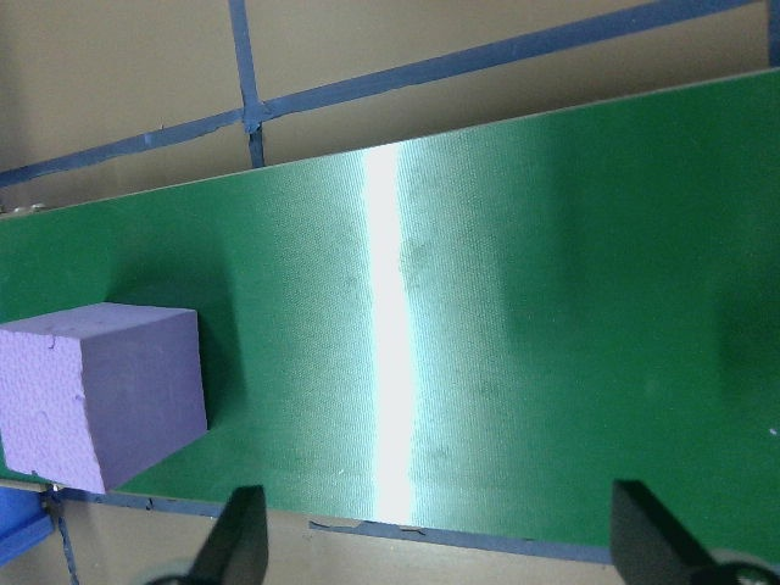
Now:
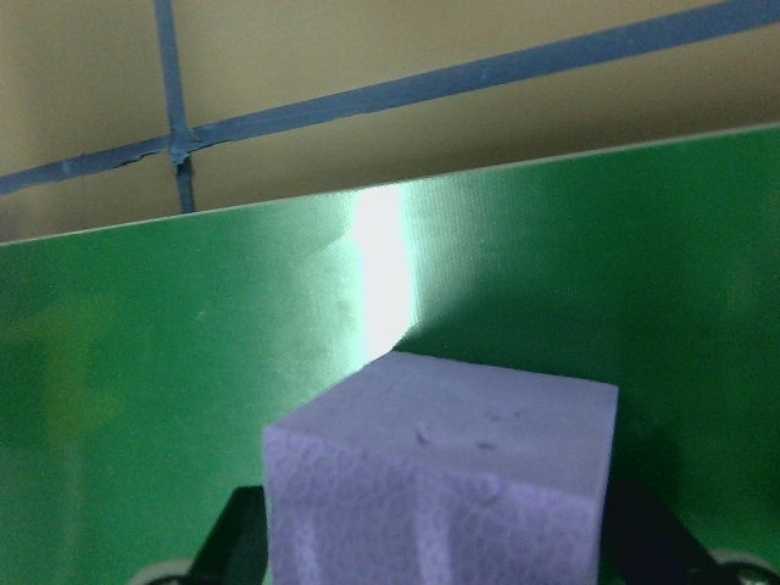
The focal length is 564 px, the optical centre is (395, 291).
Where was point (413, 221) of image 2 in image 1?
moved
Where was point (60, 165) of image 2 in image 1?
[142, 137]
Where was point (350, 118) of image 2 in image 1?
[401, 89]
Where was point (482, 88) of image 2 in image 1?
[512, 61]
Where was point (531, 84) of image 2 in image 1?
[554, 57]
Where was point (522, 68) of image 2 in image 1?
[546, 44]
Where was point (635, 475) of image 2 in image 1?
moved
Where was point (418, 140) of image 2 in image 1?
[459, 106]
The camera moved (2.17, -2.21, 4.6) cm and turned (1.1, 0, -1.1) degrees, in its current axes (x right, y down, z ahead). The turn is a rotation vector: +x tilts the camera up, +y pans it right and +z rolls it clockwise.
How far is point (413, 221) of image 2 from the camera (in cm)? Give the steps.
In image 1: it moved, so can't triangulate
Depth by eye ≈ 14.2 cm
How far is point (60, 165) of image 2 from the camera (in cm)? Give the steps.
In image 1: (142, 137)
Lens distortion: small
With the camera's turn undone = (142, 137) rotated by (-1.1, 0, 1.1) degrees = (146, 144)
Disparity in x = 146 − 60 = 86 px
Pixels from centre = 146 − 395 = -249 px
Depth = (focal length × move right − pixels from centre × move ahead) / disparity = (564 × 2.17 − (-249) × 4.6) / 86 = (1223.88 − (-1145.4)) / 86 = 2369.28 / 86 = 27.5 cm
